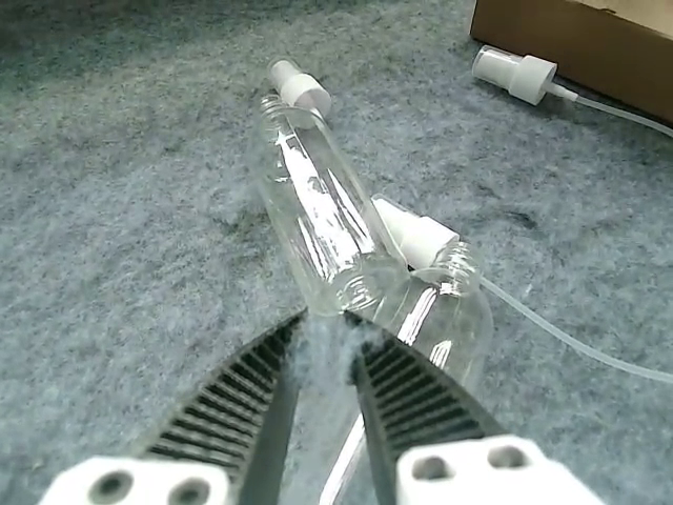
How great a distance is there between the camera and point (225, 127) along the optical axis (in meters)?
0.26

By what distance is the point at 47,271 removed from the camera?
0.21 meters

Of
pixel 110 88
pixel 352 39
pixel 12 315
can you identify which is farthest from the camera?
pixel 352 39

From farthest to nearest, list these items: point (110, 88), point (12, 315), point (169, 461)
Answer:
point (110, 88), point (12, 315), point (169, 461)

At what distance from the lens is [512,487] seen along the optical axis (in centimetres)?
7.2

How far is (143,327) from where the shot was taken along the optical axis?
0.634 ft

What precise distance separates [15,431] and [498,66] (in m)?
0.28

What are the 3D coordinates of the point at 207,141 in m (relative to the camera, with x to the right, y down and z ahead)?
(-0.068, -0.057, 0.250)

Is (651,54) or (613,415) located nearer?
(613,415)

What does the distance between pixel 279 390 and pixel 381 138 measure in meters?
0.18

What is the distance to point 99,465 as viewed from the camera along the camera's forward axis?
74mm

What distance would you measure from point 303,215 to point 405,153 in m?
0.08

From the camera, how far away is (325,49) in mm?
294

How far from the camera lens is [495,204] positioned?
230mm

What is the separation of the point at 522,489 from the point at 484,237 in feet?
0.53

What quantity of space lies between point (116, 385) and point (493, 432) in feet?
0.48

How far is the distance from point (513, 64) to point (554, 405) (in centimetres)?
18.1

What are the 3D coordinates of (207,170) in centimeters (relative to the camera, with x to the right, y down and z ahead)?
(-6.5, -4.0, 23.9)

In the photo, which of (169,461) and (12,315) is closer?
(169,461)

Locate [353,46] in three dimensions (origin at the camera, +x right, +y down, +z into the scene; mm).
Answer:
(11, -126, 296)

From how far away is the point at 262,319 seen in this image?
0.643ft

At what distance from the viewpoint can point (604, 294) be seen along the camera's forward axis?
20.5 cm

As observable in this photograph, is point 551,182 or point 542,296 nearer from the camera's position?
point 542,296
